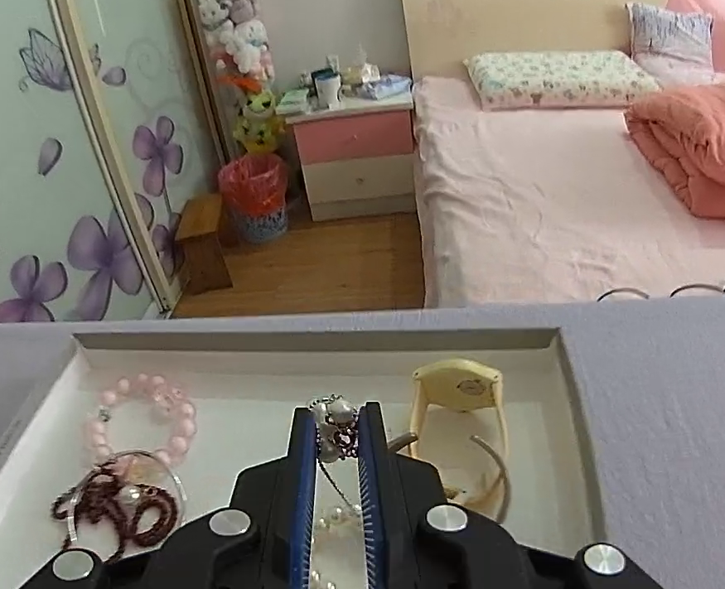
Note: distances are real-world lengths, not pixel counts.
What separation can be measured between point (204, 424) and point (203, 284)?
1.54 m

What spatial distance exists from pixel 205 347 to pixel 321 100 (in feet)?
5.55

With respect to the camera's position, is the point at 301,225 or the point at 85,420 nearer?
the point at 85,420

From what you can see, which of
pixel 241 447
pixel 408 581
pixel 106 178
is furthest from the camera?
pixel 106 178

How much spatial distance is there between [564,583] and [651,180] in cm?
128.1

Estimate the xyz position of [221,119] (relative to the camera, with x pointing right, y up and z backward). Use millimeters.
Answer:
(-605, 761, -2071)

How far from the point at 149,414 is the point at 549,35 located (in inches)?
80.42

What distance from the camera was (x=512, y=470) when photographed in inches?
9.38

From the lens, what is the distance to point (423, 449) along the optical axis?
10.15 inches

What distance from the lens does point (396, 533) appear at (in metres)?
0.08

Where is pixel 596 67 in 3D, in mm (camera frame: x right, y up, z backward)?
(850, 812, -1575)

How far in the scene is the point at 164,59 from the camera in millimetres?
1677

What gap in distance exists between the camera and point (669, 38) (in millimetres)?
1573

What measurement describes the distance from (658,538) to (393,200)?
183.0 cm

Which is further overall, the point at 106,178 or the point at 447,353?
the point at 106,178

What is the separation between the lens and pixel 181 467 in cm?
26.5

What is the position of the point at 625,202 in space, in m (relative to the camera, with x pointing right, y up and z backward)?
(0.592, 0.205, -1.030)

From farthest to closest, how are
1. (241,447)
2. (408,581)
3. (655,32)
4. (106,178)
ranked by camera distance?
(655,32), (106,178), (241,447), (408,581)

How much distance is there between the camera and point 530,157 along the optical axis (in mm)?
1258

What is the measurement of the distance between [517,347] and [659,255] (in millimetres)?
763

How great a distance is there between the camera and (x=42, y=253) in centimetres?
109.0

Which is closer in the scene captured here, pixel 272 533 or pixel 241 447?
pixel 272 533

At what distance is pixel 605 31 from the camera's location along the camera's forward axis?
171.7 cm
